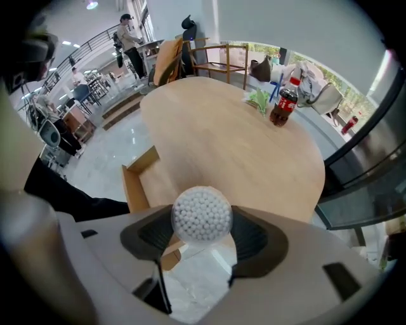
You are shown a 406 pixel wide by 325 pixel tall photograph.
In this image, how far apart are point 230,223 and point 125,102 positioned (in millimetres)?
2296

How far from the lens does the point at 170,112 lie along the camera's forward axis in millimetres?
374

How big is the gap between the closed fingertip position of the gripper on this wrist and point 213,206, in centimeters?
2.7

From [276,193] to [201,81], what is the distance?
73.0 centimetres

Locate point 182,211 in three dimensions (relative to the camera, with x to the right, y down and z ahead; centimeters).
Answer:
(-2.0, 5.1, 8.5)

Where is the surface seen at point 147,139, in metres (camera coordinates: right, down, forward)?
(-0.629, -0.219, 0.978)

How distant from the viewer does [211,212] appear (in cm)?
8.4

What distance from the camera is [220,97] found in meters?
0.393

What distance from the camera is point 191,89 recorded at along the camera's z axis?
0.476 meters

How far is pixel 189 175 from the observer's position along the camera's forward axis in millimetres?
229

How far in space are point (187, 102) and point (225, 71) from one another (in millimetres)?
633

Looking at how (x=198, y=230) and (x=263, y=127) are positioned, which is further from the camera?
(x=263, y=127)

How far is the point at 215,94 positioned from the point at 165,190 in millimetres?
486

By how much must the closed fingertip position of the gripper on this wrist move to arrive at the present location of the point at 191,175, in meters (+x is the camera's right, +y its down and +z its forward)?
(-0.020, -0.014, 0.122)

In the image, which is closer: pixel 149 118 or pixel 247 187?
pixel 247 187

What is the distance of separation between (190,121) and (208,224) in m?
0.318

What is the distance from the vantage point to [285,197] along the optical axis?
0.572ft

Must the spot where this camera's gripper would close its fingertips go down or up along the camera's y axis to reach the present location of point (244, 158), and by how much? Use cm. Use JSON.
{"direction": "up", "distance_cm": 5.6}

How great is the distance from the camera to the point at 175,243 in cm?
19.6

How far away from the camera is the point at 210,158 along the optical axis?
0.804 feet

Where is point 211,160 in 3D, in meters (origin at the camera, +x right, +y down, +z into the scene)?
(0.021, 0.004, 0.241)

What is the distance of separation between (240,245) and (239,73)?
1.365 meters

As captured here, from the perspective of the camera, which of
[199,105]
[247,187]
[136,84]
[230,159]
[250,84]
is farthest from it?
[136,84]

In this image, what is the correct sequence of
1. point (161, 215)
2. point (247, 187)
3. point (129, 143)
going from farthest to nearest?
1. point (129, 143)
2. point (247, 187)
3. point (161, 215)

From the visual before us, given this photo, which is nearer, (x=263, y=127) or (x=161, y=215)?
(x=161, y=215)

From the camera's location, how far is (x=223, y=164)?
0.766 feet

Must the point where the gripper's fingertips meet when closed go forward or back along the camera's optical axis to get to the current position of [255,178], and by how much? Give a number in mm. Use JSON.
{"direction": "forward", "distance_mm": 101}
